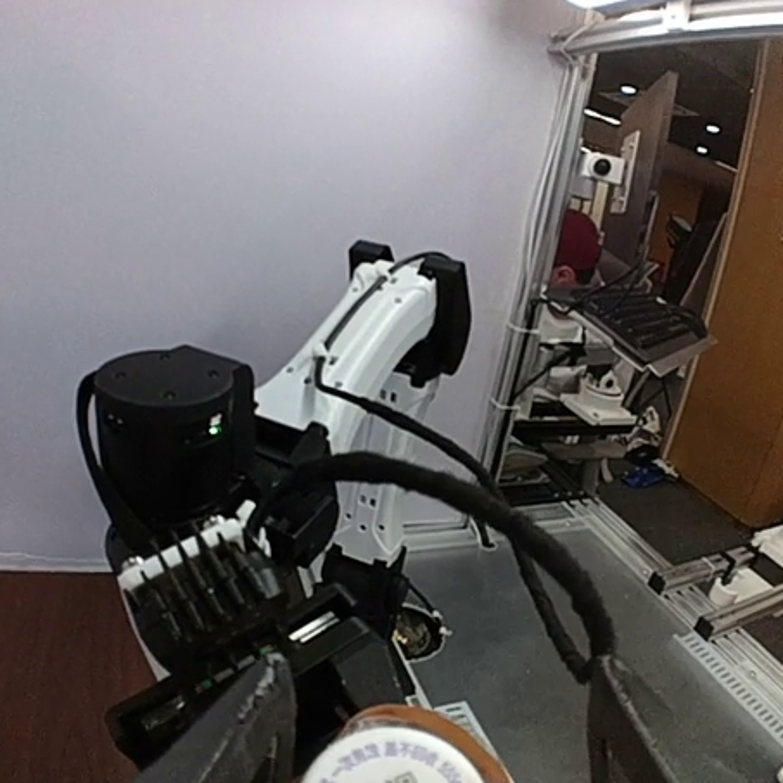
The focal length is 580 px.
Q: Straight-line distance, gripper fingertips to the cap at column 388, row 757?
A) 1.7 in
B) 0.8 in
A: B)
